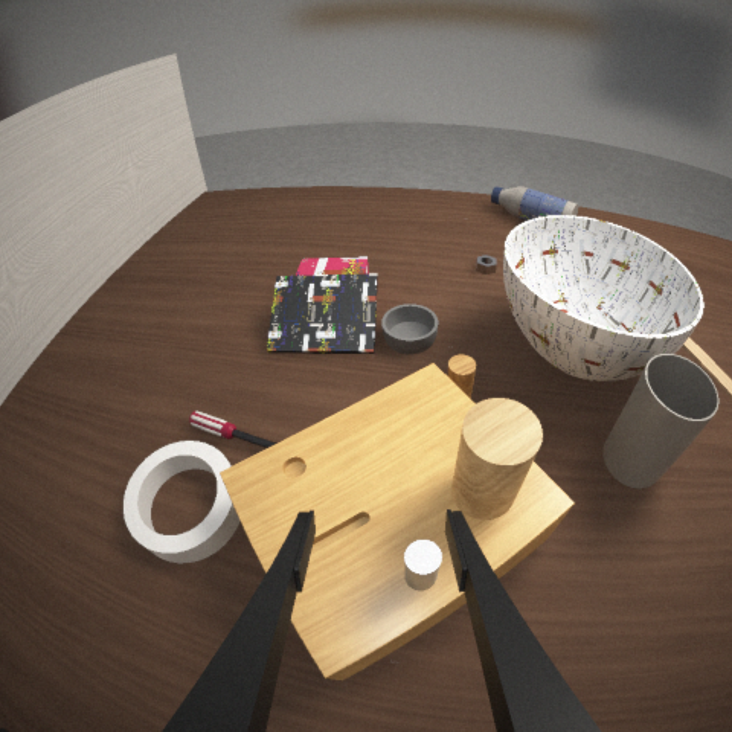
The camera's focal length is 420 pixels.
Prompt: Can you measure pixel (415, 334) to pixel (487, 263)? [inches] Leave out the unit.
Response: 6.9

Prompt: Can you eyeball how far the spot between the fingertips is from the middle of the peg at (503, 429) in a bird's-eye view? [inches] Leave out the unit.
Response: 3.4

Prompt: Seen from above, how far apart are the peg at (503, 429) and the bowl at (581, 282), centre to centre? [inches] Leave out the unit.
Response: 9.6

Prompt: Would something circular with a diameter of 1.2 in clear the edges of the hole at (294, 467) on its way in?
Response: No

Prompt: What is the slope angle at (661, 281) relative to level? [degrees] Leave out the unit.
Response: 77

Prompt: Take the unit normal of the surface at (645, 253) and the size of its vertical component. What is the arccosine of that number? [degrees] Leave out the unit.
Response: 84

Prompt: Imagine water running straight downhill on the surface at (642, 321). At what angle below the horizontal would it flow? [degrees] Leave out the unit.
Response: 54

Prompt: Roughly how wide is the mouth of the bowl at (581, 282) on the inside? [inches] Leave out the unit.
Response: 7.8

